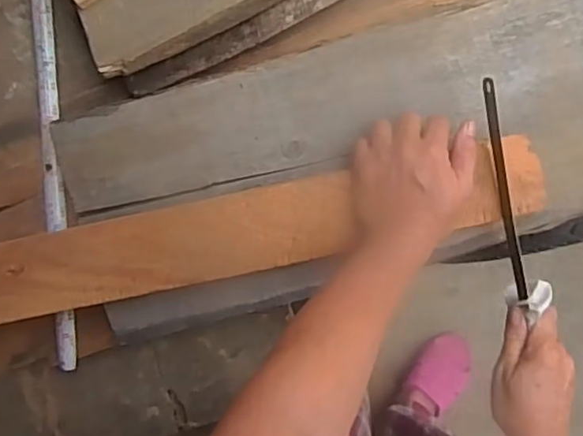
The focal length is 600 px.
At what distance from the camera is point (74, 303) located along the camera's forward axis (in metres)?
0.571

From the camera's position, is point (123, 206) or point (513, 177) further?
point (123, 206)

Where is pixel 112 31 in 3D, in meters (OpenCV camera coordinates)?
(-0.158, -0.165, 0.539)

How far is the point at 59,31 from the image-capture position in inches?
24.08

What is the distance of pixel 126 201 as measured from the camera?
57.8 centimetres

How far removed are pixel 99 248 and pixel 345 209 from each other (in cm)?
22.1

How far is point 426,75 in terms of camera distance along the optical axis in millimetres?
539

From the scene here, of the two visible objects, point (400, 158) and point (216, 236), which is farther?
point (216, 236)

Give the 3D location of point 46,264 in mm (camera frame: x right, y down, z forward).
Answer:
(-218, 41, 552)

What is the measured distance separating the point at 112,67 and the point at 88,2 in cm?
6.0

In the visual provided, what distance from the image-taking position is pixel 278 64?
1.803ft

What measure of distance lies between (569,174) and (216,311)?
0.346m

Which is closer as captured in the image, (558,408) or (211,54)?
(558,408)

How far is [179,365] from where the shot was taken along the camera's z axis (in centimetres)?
62.5

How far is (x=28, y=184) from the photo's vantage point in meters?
0.617

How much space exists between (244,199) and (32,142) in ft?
0.779

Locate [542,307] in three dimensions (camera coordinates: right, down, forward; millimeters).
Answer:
(216, 77, 510)

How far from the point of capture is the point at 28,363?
0.630 meters

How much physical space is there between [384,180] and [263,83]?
14.7 centimetres

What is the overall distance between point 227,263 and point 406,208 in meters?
0.169

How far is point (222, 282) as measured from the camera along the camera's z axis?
56.1 centimetres
